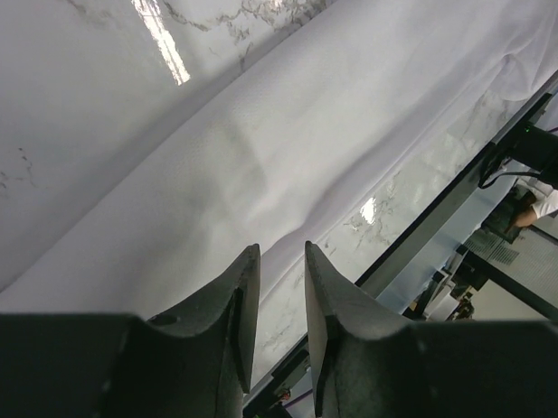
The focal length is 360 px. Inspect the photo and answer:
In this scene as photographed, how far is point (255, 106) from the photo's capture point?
5.65 inches

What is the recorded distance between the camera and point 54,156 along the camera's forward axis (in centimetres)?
10.8

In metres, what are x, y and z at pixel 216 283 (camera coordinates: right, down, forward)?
(-0.018, 0.021, 0.101)

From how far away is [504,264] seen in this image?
431.3cm

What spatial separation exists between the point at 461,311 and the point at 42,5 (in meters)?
1.352

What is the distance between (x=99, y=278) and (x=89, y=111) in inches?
2.70

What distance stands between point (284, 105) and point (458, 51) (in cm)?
17.8

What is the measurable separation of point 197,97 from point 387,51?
114 mm

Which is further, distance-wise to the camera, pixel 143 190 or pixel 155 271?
pixel 155 271

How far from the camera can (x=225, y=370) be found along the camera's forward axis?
0.075 metres

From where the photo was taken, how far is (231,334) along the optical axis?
8.4 cm

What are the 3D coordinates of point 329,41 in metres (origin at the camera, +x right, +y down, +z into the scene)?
(0.022, -0.073, 0.152)

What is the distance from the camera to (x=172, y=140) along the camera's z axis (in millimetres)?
129

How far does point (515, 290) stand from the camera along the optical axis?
4.316 meters

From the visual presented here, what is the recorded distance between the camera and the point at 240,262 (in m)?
0.123

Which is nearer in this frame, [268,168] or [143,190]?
[143,190]

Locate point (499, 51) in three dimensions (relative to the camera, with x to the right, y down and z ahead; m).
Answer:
(0.175, -0.126, 0.276)

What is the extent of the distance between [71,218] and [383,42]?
0.539ft

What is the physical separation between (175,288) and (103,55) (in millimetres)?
116

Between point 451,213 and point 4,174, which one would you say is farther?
point 451,213

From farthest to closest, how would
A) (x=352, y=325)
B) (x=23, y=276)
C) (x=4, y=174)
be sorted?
(x=23, y=276)
(x=4, y=174)
(x=352, y=325)

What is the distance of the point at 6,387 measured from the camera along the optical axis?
0.031 meters

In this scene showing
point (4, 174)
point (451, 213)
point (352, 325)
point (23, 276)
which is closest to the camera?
point (352, 325)
